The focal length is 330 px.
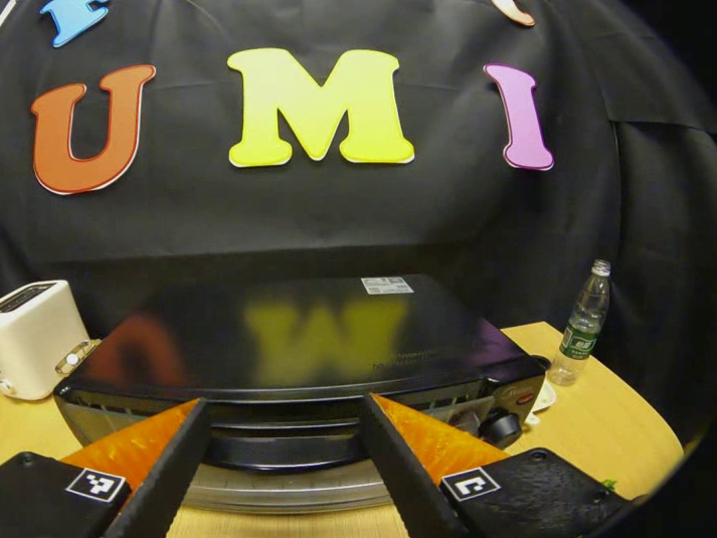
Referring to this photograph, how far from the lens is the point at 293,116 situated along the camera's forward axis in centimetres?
47.5

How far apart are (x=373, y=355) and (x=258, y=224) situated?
1.228 ft

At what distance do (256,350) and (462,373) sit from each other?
0.126m

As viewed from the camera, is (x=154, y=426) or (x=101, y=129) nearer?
(x=154, y=426)

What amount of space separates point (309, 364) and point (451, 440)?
10.0 cm

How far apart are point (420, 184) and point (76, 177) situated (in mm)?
627

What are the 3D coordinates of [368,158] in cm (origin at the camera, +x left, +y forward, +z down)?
(-2.4, 51.7, -21.2)

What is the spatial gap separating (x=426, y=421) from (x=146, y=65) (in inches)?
27.24

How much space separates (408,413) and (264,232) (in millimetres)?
433

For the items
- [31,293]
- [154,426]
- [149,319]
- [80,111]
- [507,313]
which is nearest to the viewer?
[154,426]

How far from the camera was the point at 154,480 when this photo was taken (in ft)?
0.197

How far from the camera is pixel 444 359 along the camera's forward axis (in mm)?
186

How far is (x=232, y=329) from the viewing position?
0.210 meters

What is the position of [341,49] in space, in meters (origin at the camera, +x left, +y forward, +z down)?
(0.002, 0.473, -0.469)

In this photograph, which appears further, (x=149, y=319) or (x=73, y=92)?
(x=73, y=92)

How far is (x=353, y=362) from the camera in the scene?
0.592ft

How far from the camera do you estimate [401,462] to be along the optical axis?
0.091 metres

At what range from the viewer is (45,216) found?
37.6cm

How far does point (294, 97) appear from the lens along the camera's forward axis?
0.469 meters

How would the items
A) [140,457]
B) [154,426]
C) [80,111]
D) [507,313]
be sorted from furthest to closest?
1. [507,313]
2. [80,111]
3. [154,426]
4. [140,457]

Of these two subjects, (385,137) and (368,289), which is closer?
(368,289)

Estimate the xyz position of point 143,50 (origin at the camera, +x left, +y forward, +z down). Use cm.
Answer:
(36.9, 36.6, -48.9)

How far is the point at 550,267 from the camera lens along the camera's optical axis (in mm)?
682
